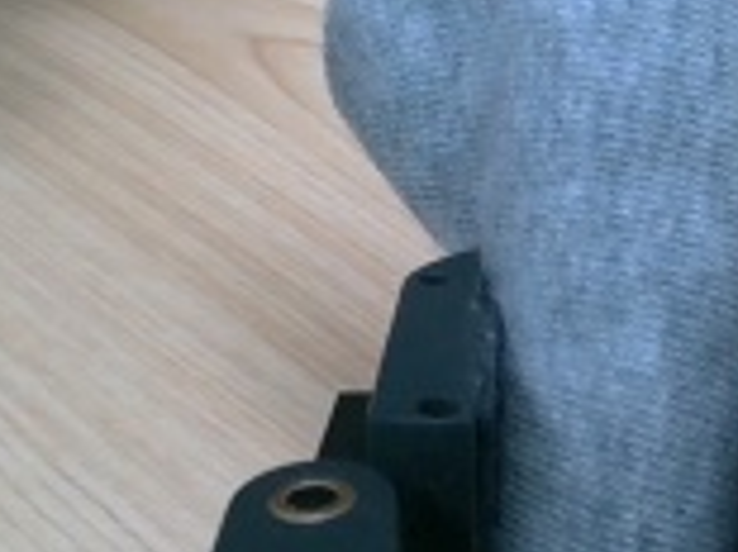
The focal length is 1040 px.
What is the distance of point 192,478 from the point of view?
5.80 inches

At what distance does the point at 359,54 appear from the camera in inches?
3.93

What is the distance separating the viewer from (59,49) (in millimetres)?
223

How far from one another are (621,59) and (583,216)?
0.012 metres

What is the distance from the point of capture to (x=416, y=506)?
74 millimetres

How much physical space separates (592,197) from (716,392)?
1.8 cm

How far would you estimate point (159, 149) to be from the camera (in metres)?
0.193

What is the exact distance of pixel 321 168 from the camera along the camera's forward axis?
177mm

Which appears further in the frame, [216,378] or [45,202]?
[45,202]

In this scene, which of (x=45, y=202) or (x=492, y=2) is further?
(x=45, y=202)

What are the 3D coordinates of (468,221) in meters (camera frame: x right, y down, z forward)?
(0.010, -0.005, 0.097)

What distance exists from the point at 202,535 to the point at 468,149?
73mm

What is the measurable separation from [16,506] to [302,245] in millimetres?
56

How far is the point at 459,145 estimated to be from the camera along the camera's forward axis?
0.312ft

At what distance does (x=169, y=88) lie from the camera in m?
0.203

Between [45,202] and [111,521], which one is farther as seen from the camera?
[45,202]

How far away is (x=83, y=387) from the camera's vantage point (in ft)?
0.539

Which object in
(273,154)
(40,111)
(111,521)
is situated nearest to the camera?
(111,521)

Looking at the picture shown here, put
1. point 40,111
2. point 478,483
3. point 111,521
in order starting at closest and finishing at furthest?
point 478,483 → point 111,521 → point 40,111

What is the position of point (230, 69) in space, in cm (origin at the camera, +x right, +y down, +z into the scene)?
(-2.5, -3.9, 20.1)

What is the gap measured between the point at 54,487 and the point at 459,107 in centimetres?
9.2

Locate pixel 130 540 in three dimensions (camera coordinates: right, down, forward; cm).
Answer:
(-3.1, 3.6, 14.5)
